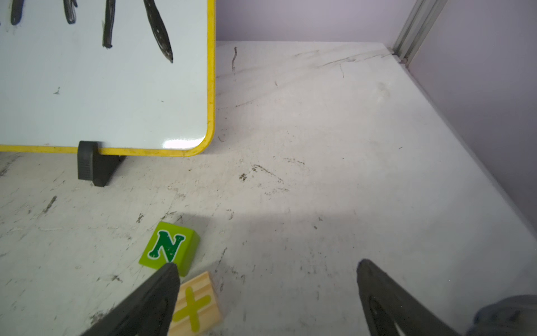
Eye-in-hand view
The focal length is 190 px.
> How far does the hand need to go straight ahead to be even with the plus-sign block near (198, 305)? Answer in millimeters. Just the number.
7
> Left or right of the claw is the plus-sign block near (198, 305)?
left
